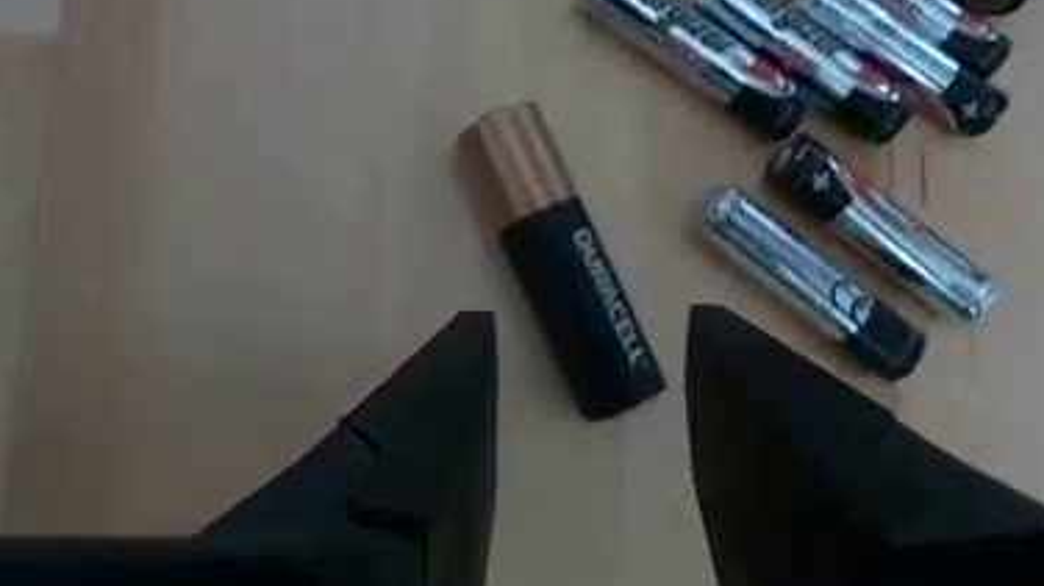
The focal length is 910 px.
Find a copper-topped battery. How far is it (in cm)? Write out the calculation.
Location: (562, 262)
Edges: (488, 111), (628, 410)
Span in pixels = √((628 − 488)² + (410 − 111)²) = 330 px
Actual span ≈ 5.0 cm
Depth = focal length × actual span ÷ span in pixels = 910 × 5.0 ÷ 330 = 13.8 cm
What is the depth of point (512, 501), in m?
0.134
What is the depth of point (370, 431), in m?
0.074
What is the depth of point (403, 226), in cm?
13.9
